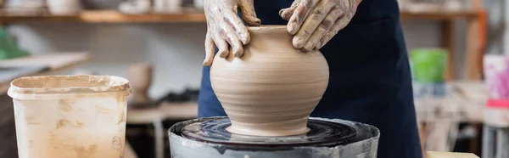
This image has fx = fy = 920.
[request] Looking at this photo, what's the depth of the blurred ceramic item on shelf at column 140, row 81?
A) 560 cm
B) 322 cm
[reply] B) 322 cm
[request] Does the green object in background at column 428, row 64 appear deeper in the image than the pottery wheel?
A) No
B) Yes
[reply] B) Yes
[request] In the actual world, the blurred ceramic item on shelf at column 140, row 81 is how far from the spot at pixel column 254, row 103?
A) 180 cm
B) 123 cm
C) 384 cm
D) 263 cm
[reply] A) 180 cm
